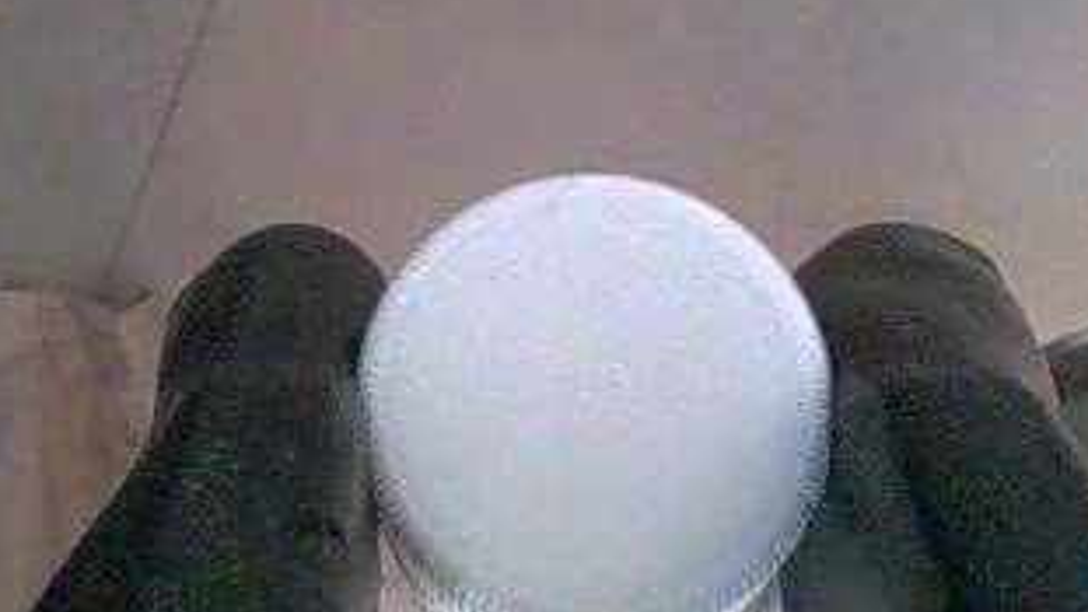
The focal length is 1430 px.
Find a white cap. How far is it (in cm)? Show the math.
Location: (589, 358)
Opposite edges: (372, 426), (827, 426)
Size in the image = 827 - 372 = 455 px
Real size ≈ 2.6 cm
Depth = focal length · real size / size in the image = 1430 · 2.6 / 455 = 8.2 cm
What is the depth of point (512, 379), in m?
0.08
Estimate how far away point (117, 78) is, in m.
0.72
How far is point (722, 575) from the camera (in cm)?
8.1
